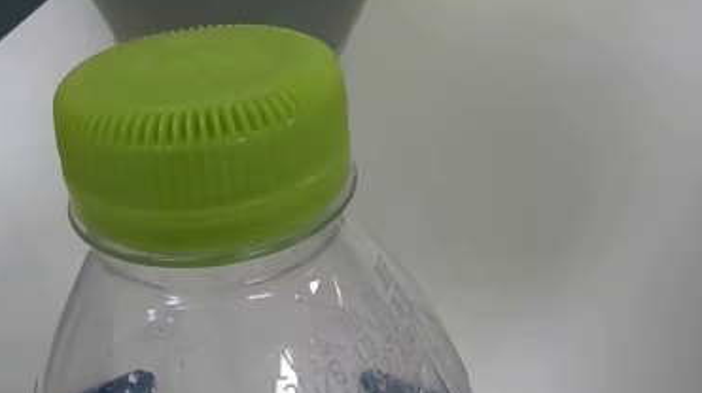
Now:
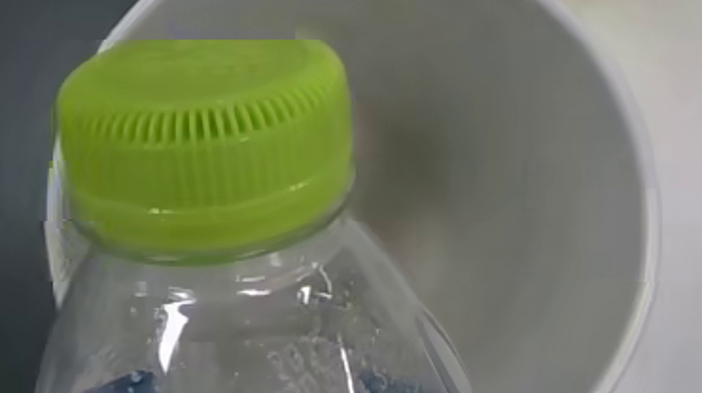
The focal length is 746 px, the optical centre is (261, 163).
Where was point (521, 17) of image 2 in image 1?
out of view
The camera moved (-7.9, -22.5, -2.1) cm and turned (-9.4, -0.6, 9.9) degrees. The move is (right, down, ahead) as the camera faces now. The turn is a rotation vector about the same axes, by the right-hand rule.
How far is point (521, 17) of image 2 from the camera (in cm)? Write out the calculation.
In image 1: out of view, so can't triangulate
Depth ~ 27.4 cm
